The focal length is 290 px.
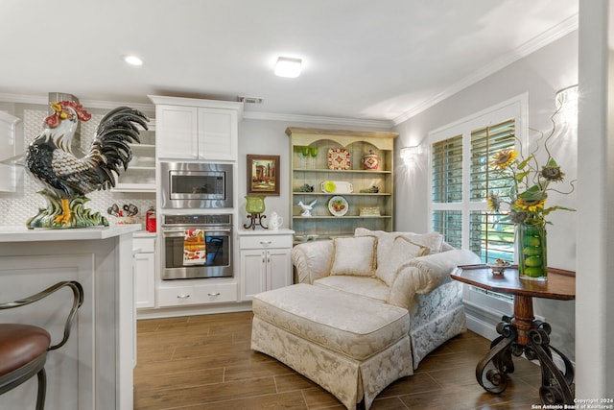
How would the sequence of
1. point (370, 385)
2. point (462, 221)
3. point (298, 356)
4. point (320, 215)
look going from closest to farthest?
point (370, 385)
point (298, 356)
point (462, 221)
point (320, 215)

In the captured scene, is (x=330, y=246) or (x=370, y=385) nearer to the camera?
(x=370, y=385)

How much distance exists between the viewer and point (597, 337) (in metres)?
1.18

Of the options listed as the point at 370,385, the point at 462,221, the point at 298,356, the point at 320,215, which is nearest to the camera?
the point at 370,385

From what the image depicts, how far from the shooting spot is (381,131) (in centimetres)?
433

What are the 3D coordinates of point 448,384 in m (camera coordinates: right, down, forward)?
(0.94, 1.20, 1.93)

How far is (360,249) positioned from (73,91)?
11.5 feet

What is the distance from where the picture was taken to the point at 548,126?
2.12m

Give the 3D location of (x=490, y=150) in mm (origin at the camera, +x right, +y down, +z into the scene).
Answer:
(1659, -494, 2615)

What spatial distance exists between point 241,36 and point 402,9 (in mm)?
1161

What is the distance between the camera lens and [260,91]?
126 inches

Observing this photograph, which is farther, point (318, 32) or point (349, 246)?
point (349, 246)

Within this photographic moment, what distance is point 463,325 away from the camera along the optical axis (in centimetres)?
267

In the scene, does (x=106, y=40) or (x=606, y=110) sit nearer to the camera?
(x=606, y=110)

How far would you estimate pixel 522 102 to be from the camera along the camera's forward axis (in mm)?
2312

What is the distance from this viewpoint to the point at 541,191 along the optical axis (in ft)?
5.83

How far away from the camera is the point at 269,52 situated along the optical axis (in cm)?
241

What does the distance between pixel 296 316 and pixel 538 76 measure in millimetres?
2543

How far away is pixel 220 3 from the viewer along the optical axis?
6.03ft

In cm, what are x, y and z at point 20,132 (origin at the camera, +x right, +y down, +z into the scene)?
(-322, -82, 325)

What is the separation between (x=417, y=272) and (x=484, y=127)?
1.63 meters

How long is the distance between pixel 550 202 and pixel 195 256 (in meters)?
3.23

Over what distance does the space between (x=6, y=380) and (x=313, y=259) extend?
220 cm
